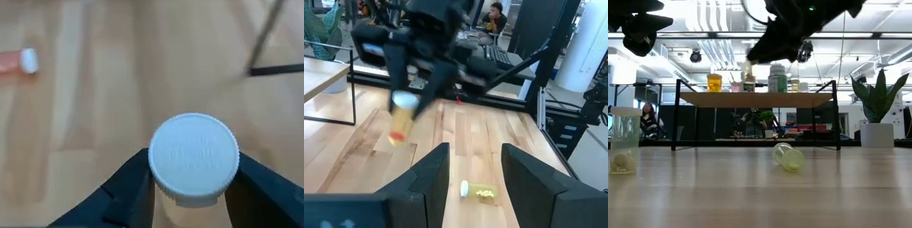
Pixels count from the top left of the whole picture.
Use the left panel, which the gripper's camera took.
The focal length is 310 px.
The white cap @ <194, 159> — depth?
around 8.8 cm
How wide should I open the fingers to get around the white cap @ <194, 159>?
around 2.7 cm
